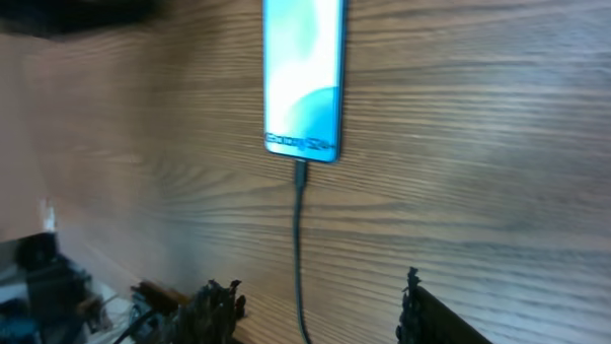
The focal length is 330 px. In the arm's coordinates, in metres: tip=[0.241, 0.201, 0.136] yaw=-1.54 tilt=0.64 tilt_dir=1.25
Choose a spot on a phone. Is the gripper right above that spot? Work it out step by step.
Phone: at (302, 21)
Spot straight below the gripper: (452, 196)
Offset right in the image ≈ -0.115 m
Offset up in the image ≈ 0.117 m
Image right, in the arm's axes = (cos(yaw), sin(yaw)) = (cos(-1.54), sin(-1.54)) = (0.031, -1.000)
Image up, in the arm's axes = (-sin(yaw), cos(yaw)) = (1.000, 0.031)
Move = offset right × image right + offset up × image up = -0.115 × (0.031, -1.000) + 0.117 × (1.000, 0.031) = (0.113, 0.119) m
New position = tip + move = (0.241, 0.201) + (0.113, 0.119) = (0.354, 0.320) m
Distance to move = √(0.113² + 0.119²) = 0.164 m
Lined up (within 0.02 m)? 0.164 ≥ 0.02, so no
